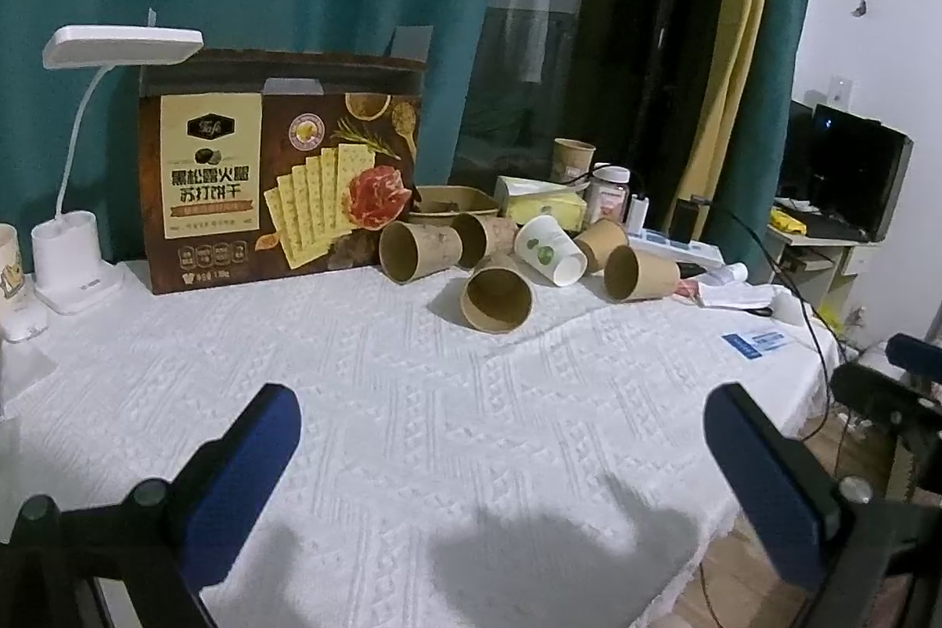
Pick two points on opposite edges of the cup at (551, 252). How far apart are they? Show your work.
Actual span: about 10.4 cm
Edges: (524, 225), (578, 279)
Span in the image = sqrt((578 - 524)^2 + (279 - 225)^2) = 76 px
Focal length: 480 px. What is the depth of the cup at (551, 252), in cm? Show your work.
Depth = focal length * actual span / span in the image = 480 * 10.4 / 76 = 65.7 cm
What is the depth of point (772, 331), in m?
0.596
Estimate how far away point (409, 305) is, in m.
0.533
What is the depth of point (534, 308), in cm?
57.4
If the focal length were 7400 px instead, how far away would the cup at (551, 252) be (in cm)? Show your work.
Depth = focal length * actual span / span in the image = 7400 * 10.4 / 76 = 1012.6 cm
